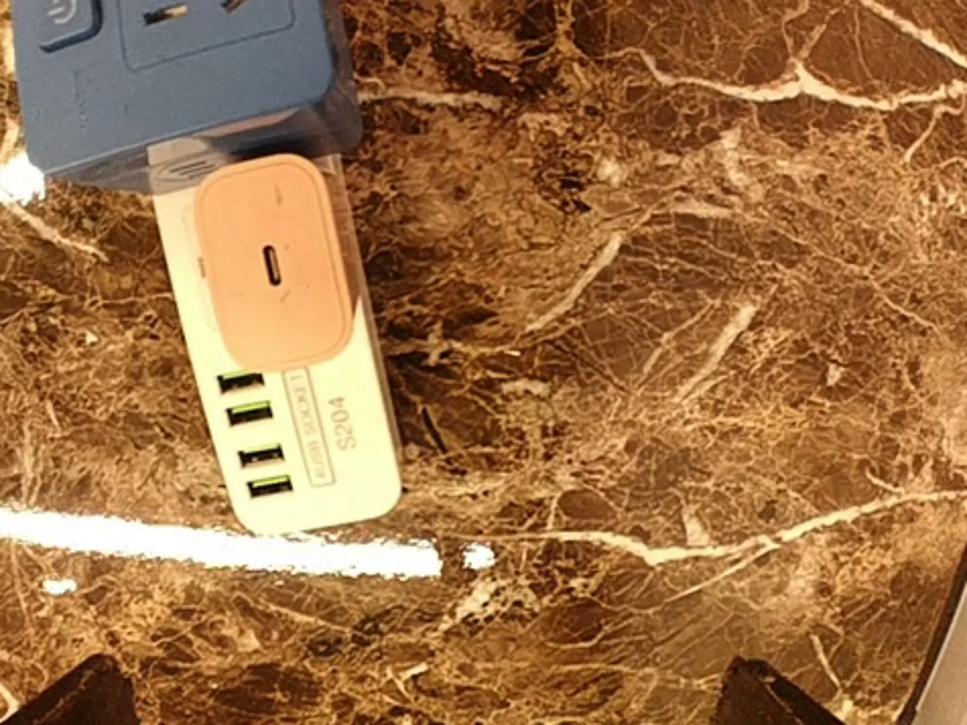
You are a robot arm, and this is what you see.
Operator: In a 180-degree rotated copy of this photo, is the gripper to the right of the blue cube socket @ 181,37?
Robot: no
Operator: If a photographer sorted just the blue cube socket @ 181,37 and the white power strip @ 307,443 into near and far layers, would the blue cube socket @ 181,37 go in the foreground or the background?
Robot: the foreground
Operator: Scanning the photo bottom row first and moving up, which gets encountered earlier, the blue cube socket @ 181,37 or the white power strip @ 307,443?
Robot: the white power strip
